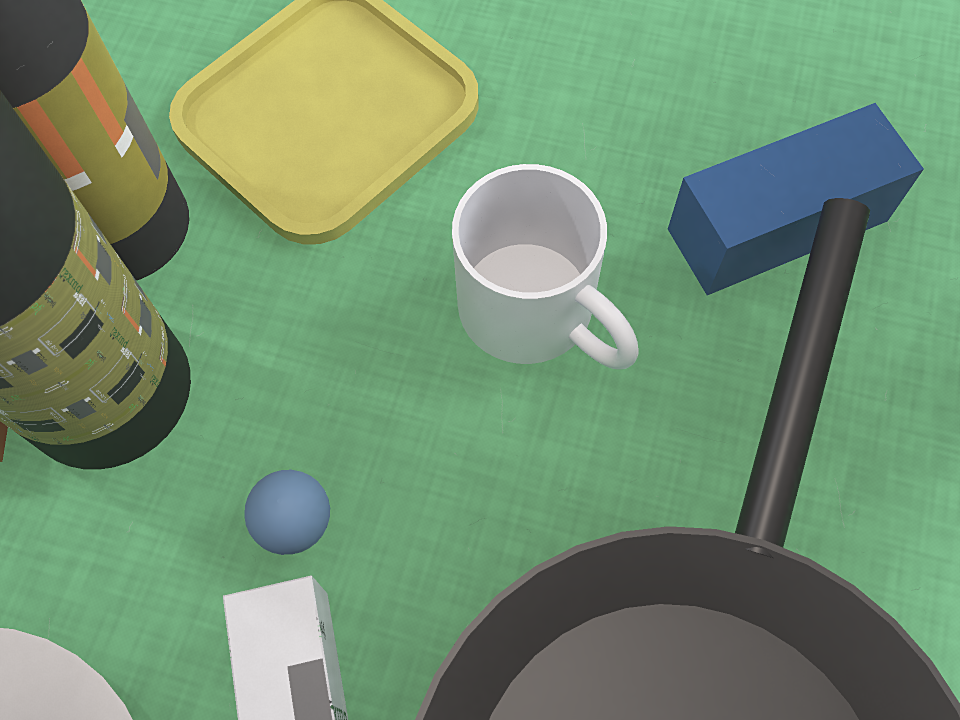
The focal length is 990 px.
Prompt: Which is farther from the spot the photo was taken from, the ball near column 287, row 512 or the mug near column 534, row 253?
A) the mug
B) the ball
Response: A) the mug

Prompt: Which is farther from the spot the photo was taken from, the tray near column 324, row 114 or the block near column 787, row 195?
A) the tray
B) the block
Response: A) the tray

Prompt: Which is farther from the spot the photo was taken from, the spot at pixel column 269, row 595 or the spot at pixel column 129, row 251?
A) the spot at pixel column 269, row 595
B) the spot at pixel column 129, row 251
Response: B) the spot at pixel column 129, row 251

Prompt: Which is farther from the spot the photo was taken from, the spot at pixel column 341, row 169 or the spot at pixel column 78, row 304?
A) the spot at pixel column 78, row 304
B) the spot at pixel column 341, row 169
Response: B) the spot at pixel column 341, row 169

